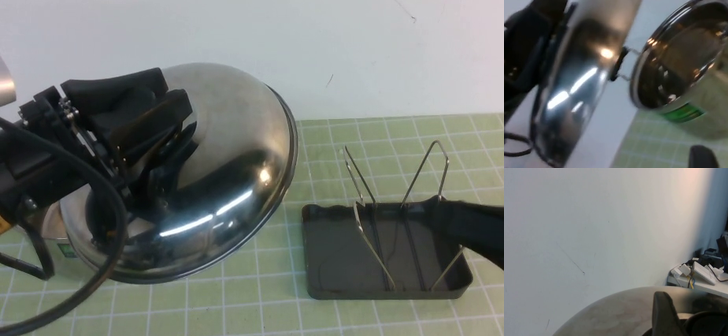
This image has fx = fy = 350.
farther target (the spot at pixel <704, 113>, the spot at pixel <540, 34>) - The spot at pixel <704, 113>
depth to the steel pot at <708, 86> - 0.478 m
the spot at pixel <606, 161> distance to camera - 0.806 m
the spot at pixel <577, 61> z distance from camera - 0.257 m
